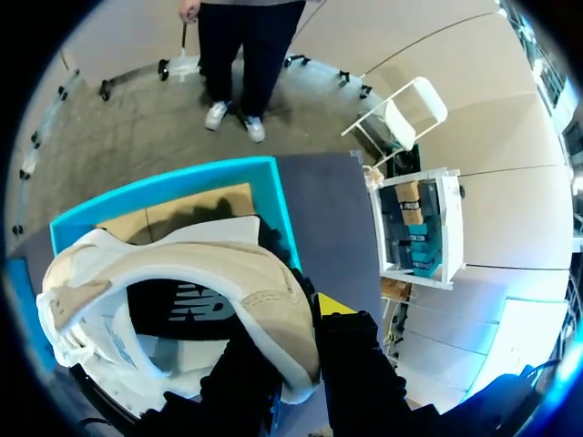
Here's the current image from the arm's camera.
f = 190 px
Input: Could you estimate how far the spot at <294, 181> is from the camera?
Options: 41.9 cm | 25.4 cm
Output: 41.9 cm
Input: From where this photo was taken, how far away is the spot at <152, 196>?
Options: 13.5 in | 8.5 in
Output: 8.5 in
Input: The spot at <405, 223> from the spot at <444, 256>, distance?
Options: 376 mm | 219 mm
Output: 376 mm
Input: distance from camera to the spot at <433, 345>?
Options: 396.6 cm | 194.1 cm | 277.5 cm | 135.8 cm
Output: 135.8 cm
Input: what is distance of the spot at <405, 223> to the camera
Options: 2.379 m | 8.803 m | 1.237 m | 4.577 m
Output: 1.237 m
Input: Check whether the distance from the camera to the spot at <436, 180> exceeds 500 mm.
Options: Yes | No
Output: Yes
